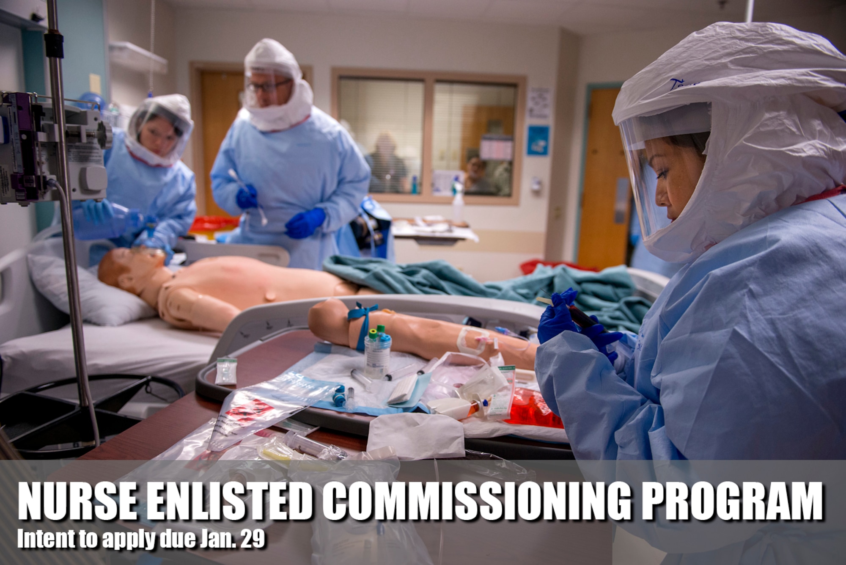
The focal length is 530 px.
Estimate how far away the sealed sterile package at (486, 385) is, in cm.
125.3
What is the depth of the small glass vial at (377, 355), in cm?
136.3
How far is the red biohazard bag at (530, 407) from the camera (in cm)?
113.1
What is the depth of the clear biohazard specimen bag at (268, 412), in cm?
116.3
